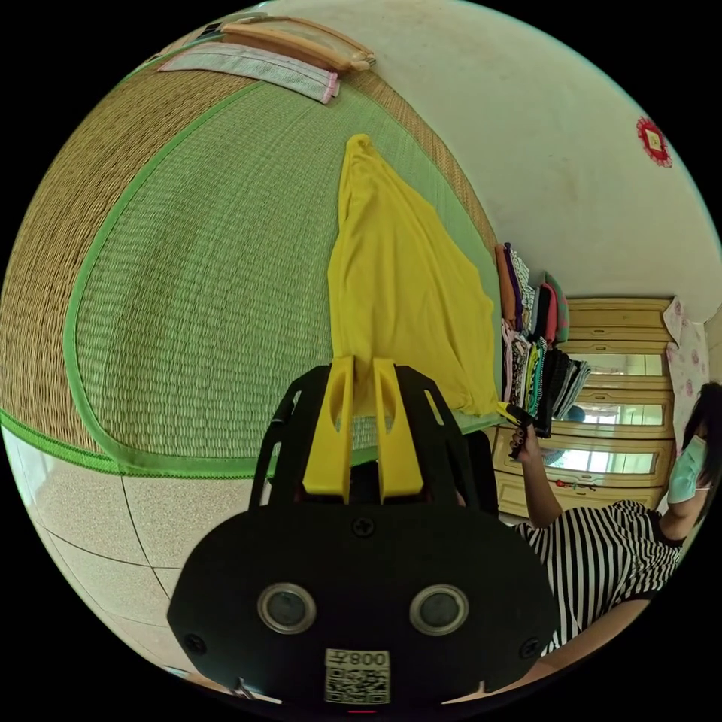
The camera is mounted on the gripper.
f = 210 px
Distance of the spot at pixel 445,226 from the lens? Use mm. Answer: Maybe 502 millimetres.
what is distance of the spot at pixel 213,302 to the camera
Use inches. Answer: About 6.1 inches.
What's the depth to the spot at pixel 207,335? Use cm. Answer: Looks like 15.2 centimetres.
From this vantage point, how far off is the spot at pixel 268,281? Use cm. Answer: I'd estimate 19.0 centimetres.
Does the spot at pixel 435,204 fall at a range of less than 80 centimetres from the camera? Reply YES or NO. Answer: YES
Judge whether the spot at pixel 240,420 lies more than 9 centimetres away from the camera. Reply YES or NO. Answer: YES
